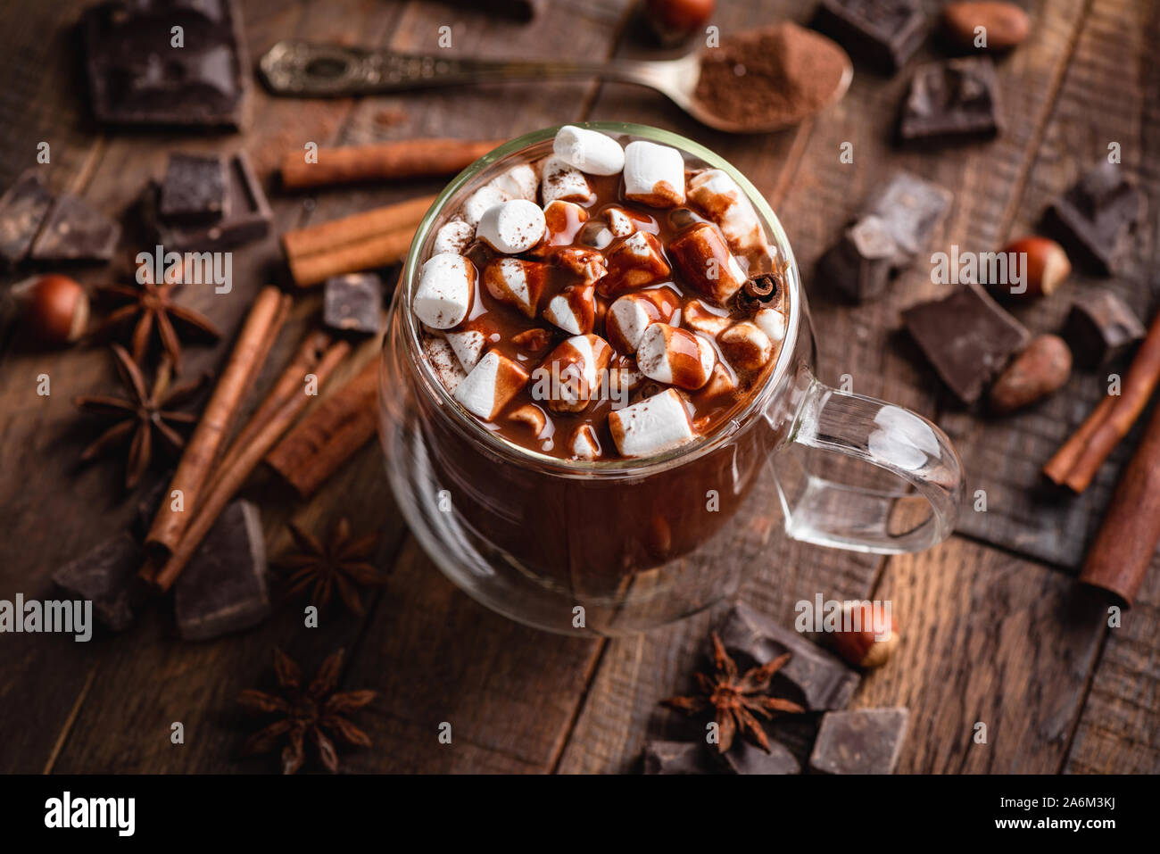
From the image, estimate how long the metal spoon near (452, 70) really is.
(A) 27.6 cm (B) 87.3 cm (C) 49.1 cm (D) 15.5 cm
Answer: (D)
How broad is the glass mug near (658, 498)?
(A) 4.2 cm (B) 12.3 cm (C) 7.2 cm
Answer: (B)
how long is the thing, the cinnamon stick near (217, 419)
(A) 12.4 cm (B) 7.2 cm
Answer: (B)
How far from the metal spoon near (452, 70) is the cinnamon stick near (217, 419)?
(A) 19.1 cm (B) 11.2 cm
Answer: (B)
